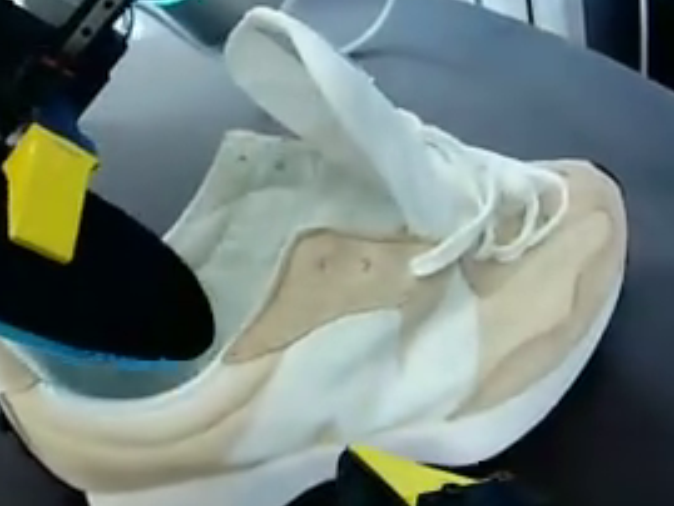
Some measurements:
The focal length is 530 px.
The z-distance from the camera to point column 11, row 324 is 11.5 cm.
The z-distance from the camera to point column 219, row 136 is 47.4 cm.
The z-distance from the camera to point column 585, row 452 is 19.6 cm.
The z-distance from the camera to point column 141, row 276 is 17.0 cm.
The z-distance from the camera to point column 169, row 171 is 44.1 cm.
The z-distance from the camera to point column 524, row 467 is 19.7 cm.
